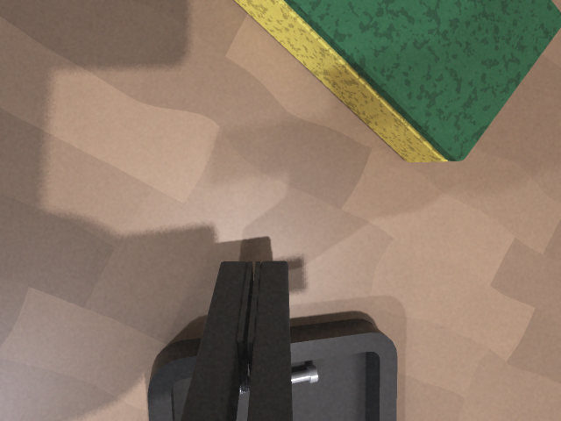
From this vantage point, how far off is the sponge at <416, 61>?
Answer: I'd estimate 117 millimeters.
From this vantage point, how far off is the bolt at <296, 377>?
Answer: I'd estimate 145 millimeters.
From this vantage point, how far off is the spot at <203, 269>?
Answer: I'd estimate 140 millimeters.
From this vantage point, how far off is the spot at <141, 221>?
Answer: I'd estimate 133 millimeters.
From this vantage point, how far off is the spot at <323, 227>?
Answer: I'd estimate 149 millimeters.
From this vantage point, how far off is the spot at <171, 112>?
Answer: I'd estimate 131 millimeters.
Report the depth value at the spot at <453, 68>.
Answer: It's roughly 120 millimeters from the lens.
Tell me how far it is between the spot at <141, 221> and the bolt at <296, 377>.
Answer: Approximately 83 millimeters.
